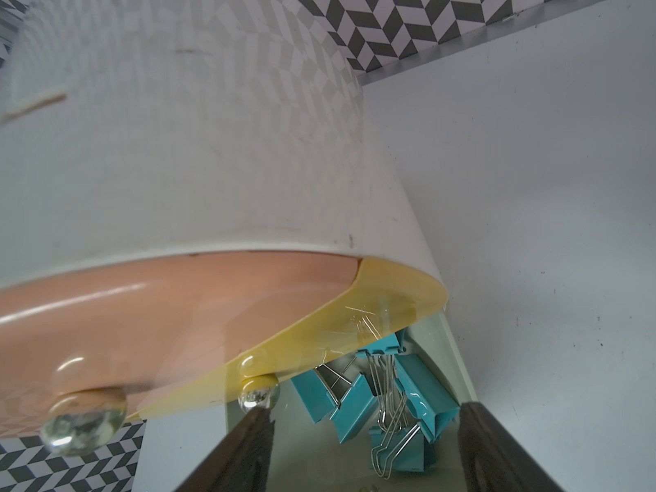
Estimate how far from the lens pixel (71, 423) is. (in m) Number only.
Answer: 0.095
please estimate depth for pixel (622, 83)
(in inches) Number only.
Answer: 7.4
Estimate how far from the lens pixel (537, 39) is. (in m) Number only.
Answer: 0.232
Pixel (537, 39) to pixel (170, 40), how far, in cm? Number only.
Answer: 29.3
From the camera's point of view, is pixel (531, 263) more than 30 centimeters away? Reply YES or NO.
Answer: NO
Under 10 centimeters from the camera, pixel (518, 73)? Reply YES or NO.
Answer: NO
